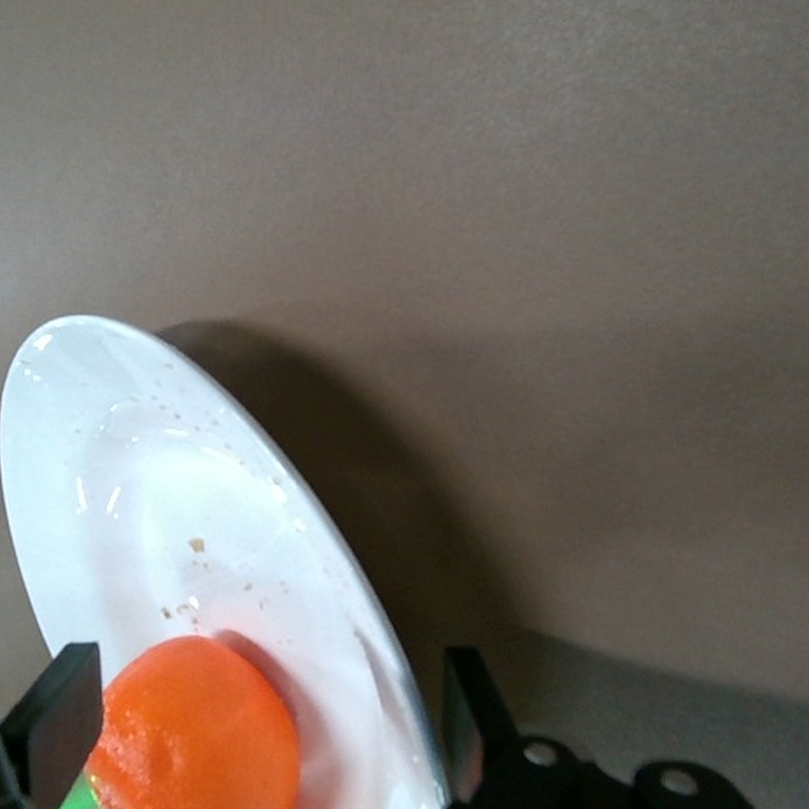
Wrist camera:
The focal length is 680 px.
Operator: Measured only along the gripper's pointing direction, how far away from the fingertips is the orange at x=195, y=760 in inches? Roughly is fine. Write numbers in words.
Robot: One inch
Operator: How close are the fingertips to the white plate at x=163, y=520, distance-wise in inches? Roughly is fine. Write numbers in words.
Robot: Four inches
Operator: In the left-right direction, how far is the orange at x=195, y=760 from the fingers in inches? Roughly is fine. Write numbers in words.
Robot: Left one inch
